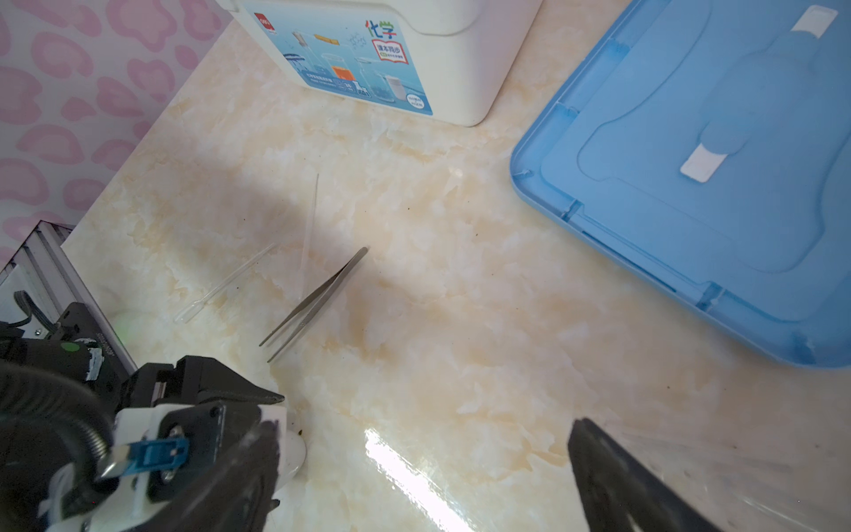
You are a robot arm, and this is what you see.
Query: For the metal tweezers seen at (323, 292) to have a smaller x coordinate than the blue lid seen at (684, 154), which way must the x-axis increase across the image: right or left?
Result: right
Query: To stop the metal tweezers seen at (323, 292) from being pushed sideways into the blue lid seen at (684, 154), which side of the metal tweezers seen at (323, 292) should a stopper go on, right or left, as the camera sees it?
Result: right
